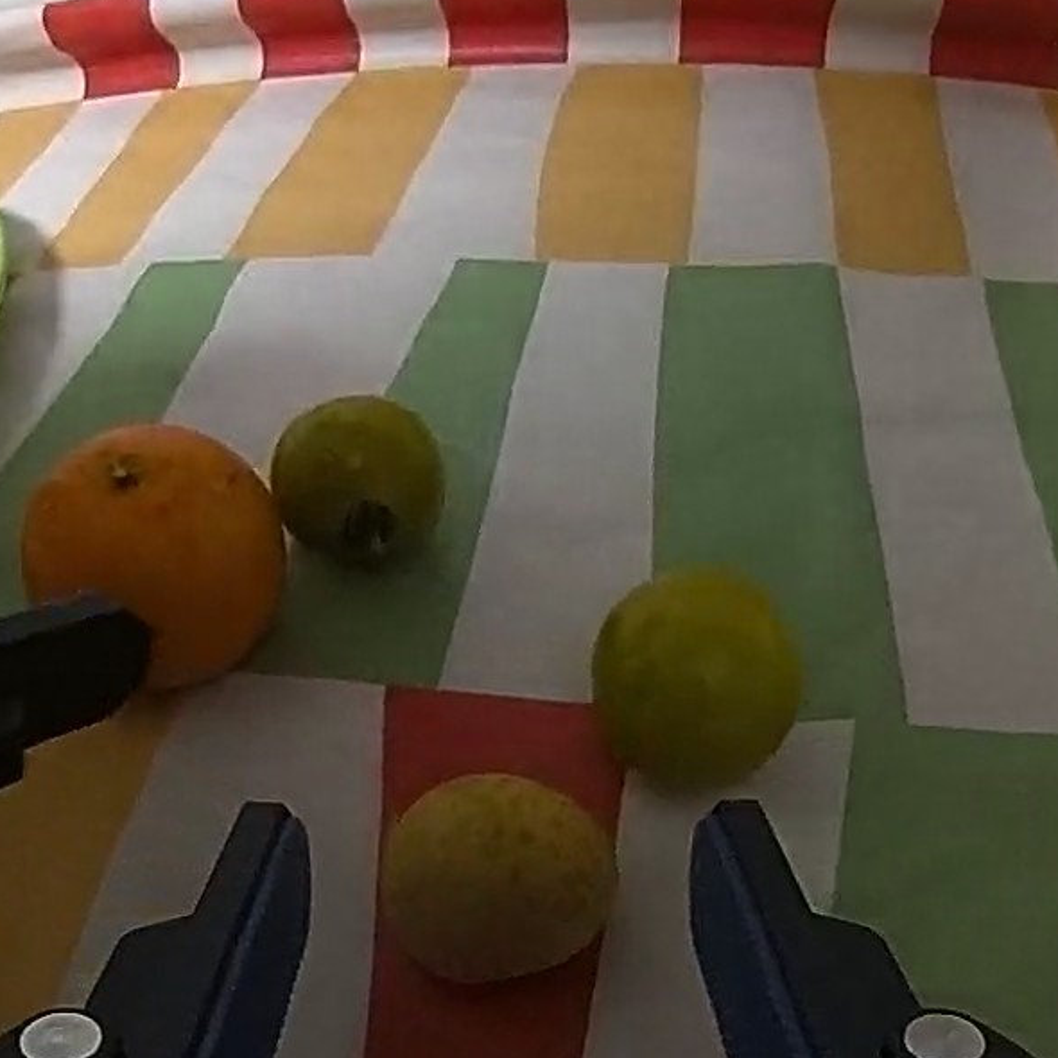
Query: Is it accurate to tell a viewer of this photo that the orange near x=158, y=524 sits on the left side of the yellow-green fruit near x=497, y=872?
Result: yes
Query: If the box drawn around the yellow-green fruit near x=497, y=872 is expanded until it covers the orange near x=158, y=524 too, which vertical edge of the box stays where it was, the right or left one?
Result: right
